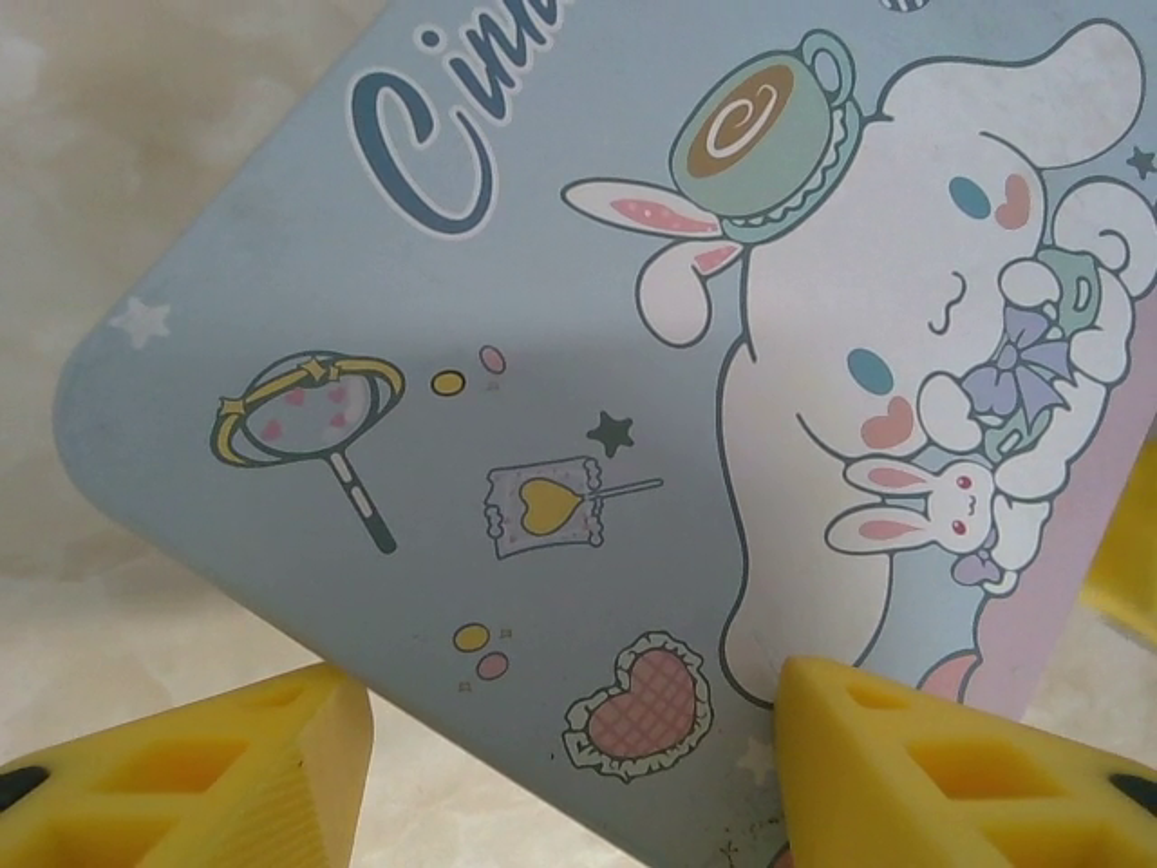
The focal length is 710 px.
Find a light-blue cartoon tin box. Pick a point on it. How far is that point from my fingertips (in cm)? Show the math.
Where the fingertips would meet: at (572, 699), depth ≈ 9.4 cm
Light-blue cartoon tin box: at (543, 326), depth ≈ 9.5 cm
Ahead = object depth - fingertip depth = 9.5 - 9.4 = 0.1 cm
Right of the fingertips ≈ -0.4 cm
Down from the fingertips ≈ -4.9 cm
Distance = sqrt(ahead^2 + right^2 + down^2) = sqrt(0.1^2 + (-0.4)^2 + (-4.9)^2) = 4.9 cm
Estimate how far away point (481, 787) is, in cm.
15.2
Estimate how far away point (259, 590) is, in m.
0.079
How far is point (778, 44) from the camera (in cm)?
10.1
